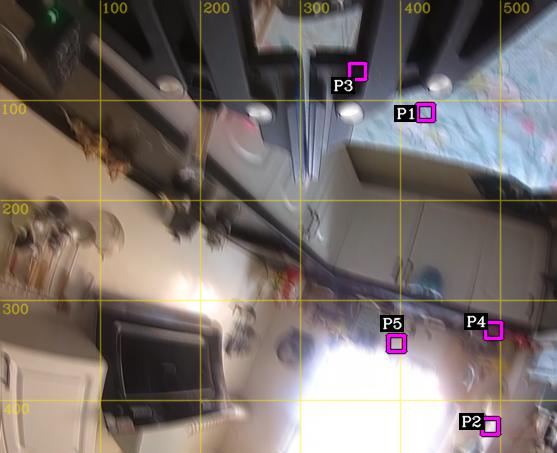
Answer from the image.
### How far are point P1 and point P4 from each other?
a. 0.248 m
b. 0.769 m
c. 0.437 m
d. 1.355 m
d

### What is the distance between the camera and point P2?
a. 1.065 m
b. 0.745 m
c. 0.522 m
a

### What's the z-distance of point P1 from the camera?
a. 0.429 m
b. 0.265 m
a

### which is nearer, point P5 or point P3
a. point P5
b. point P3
b

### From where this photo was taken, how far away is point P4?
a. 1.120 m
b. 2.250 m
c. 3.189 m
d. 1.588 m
a

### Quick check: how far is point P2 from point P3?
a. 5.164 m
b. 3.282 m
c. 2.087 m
c

